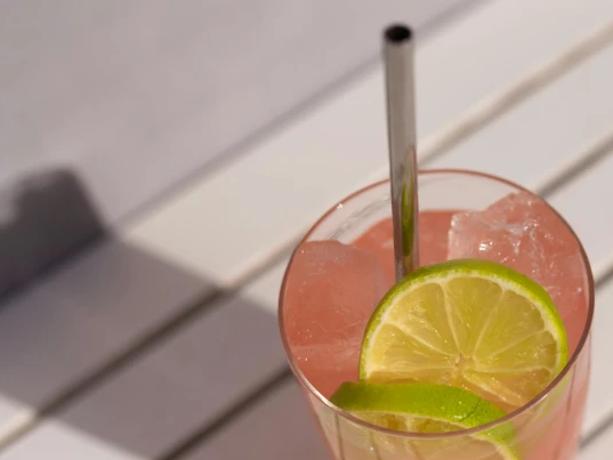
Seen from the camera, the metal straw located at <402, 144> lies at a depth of 0.353 metres.
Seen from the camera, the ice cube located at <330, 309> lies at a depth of 0.416 metres.
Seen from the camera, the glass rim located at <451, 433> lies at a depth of 0.374 metres.
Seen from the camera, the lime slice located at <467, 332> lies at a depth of 0.391 metres.
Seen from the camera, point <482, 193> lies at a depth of 0.430 metres.
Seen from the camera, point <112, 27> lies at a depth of 0.478 metres.
